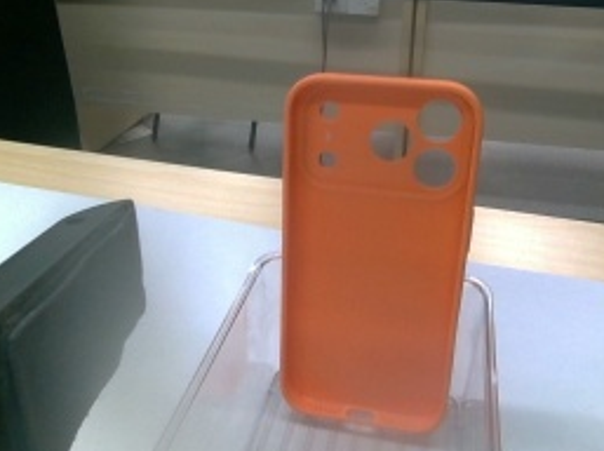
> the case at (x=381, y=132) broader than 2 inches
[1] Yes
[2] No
[1] Yes
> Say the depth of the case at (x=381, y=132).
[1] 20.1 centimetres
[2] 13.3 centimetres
[1] 20.1 centimetres
